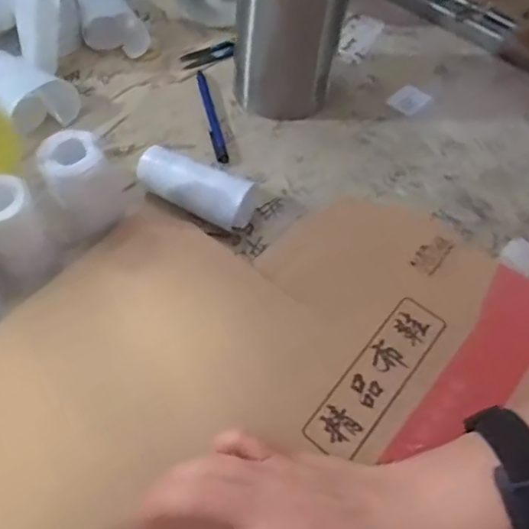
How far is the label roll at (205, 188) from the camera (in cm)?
48.1
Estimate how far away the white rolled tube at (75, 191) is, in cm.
43.7
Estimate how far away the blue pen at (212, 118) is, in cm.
56.0
